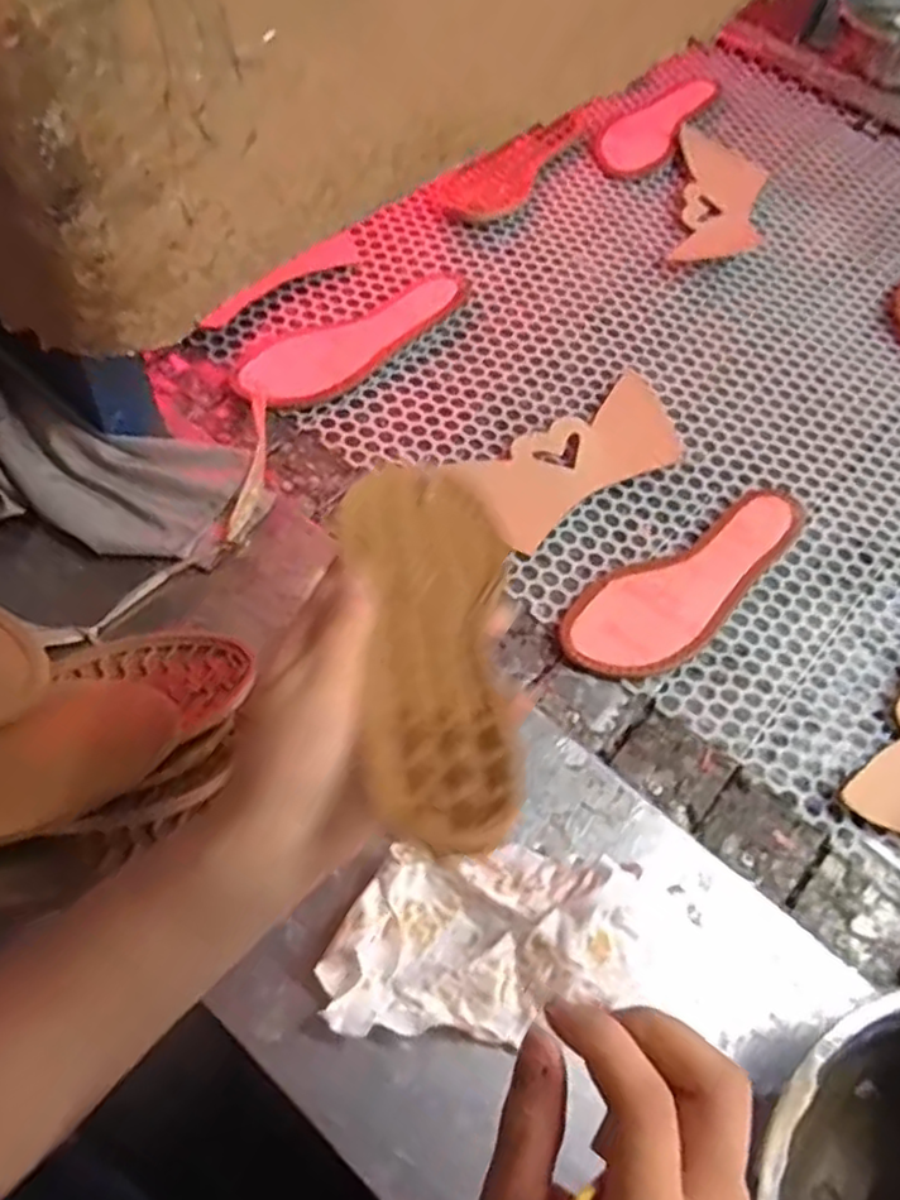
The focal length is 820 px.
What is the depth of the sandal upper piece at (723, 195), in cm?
80.1
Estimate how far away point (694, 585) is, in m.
0.571
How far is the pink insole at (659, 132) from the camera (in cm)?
85.9
